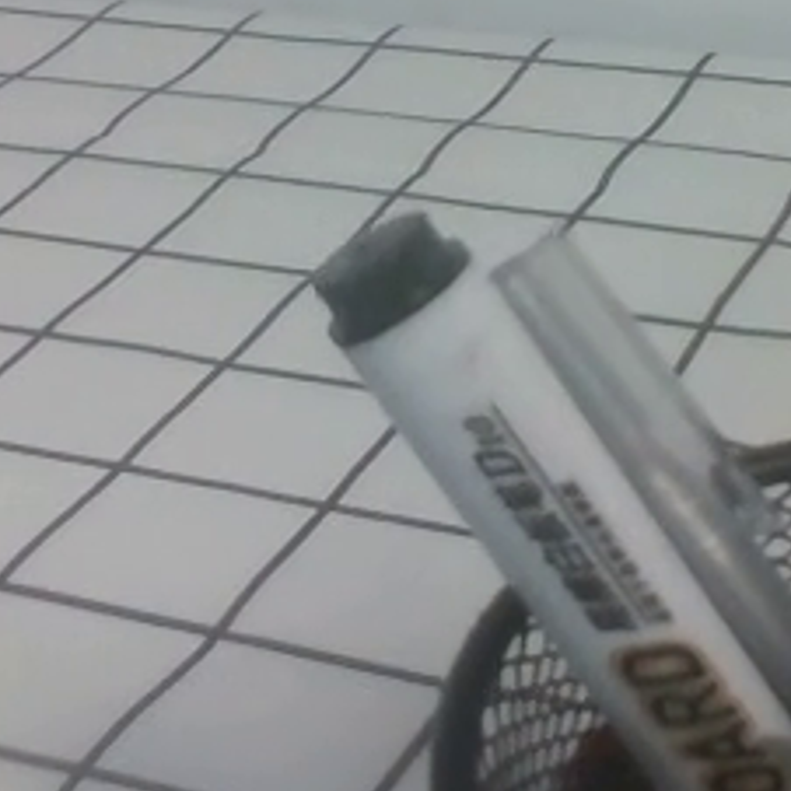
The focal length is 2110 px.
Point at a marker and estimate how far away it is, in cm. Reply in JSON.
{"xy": [425, 330], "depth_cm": 19.5}
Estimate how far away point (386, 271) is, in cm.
19.6
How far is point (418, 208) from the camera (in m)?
0.511
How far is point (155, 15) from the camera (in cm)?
63.9
